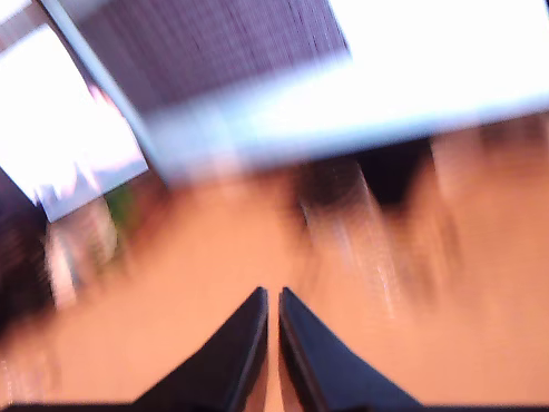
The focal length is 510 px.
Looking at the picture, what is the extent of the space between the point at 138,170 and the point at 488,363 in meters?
0.607

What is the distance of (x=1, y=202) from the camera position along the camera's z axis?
834 mm

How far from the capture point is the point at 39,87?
73.8cm

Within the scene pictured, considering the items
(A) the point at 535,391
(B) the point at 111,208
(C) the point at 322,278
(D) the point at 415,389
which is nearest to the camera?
(A) the point at 535,391

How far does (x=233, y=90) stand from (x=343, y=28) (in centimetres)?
17.5

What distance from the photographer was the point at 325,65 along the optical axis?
0.515 metres

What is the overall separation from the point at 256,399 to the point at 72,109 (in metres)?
0.748

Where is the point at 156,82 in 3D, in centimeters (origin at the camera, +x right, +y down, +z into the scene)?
(-15.5, -16.2, 65.8)

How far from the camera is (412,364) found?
0.421 m

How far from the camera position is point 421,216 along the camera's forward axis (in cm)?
53.7

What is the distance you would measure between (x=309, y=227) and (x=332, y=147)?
0.103 meters

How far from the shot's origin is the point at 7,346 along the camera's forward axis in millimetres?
835

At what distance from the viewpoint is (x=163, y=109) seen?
2.271ft

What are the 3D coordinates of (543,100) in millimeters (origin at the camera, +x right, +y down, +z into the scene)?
(248, -97, 473)

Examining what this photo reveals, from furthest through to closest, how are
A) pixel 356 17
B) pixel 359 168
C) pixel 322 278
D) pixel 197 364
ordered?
pixel 359 168 → pixel 322 278 → pixel 356 17 → pixel 197 364

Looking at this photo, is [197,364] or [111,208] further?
[111,208]

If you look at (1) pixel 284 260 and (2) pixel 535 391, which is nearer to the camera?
(2) pixel 535 391

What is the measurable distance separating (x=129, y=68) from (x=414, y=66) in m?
0.376

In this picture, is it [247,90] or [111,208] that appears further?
[111,208]

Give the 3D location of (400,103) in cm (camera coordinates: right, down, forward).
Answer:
(12.7, -10.4, 51.3)

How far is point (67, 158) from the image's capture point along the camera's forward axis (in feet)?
2.652

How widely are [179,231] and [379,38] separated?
45.7cm

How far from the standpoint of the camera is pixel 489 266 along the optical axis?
44.8 cm
